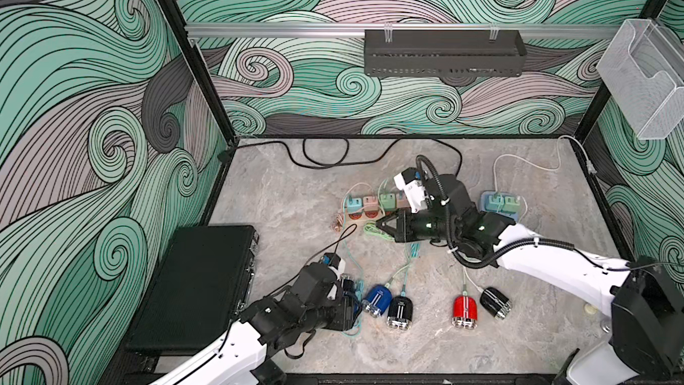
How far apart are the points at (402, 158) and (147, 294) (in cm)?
76.0
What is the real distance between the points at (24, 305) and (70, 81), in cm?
37.6
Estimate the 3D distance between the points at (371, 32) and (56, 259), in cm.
80.5
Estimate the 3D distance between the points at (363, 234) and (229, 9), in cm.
68.4
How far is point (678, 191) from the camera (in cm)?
86.5
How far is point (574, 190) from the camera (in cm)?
109.7
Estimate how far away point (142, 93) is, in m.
0.845
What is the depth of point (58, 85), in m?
0.628
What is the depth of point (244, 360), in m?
0.529
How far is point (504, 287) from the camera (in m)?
0.904
